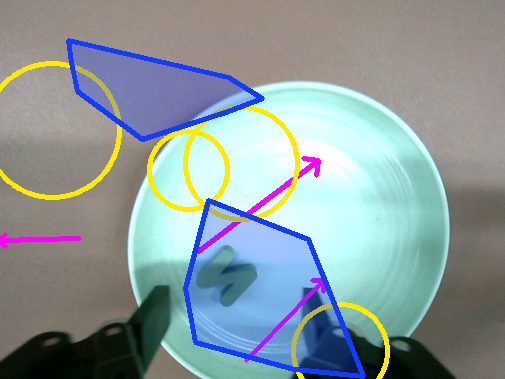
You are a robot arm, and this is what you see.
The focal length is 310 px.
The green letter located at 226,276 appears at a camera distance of 19.4 cm.
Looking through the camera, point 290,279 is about 21.1 cm away.
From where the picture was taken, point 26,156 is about 18.0 cm away.
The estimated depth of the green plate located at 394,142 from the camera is 18.8 cm.
